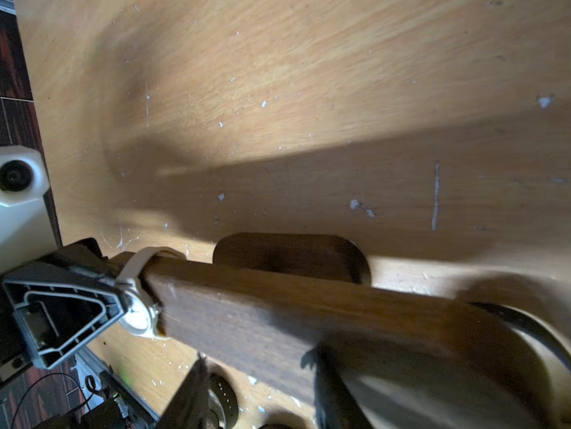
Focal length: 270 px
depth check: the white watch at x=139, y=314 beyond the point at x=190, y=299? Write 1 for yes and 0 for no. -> 1
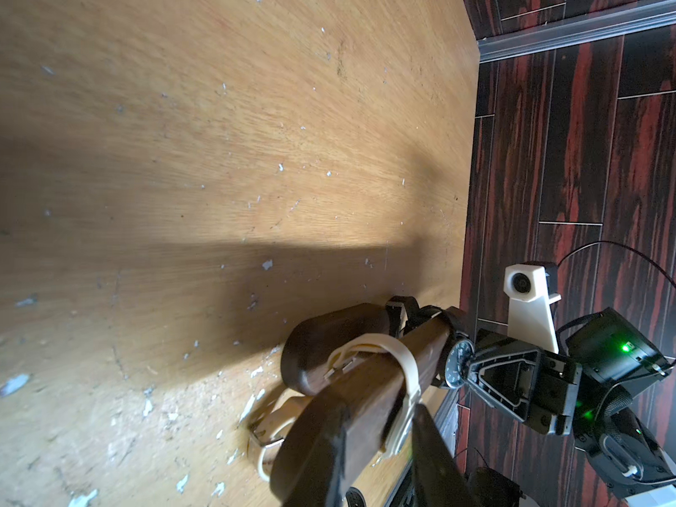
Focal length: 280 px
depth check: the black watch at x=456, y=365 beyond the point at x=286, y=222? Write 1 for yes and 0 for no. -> 1
